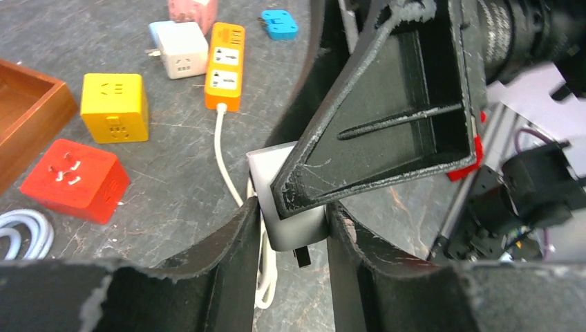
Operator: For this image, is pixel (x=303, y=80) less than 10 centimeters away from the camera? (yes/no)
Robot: no
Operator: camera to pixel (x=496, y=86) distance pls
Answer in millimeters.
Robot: Maybe 613 millimeters.
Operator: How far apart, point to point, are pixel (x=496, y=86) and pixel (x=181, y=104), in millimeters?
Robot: Straight line: 612 millimeters.
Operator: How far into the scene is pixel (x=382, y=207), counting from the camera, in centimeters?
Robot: Approximately 41.9 centimeters.
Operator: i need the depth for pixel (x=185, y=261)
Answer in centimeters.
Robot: Estimated at 7.5 centimeters.
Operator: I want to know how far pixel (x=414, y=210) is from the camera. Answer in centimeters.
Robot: Around 43.1 centimeters.
